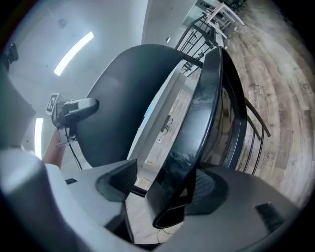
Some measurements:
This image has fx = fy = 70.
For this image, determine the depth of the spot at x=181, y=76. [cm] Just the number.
32.2
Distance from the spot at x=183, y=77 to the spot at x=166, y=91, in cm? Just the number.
14.4
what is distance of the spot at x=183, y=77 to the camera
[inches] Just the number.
13.0
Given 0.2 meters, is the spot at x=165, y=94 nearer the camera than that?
no
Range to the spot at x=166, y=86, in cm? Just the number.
28.6
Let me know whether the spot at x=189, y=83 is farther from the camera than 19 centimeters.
yes
